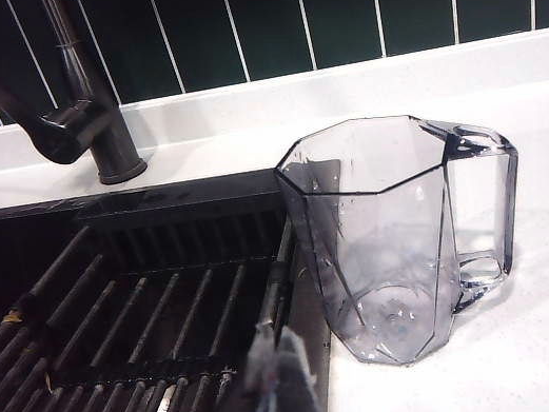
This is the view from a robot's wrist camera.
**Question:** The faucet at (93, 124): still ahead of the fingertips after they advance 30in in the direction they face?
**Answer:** no

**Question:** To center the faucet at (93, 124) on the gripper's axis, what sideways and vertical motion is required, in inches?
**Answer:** left 8.3in, down 5.0in

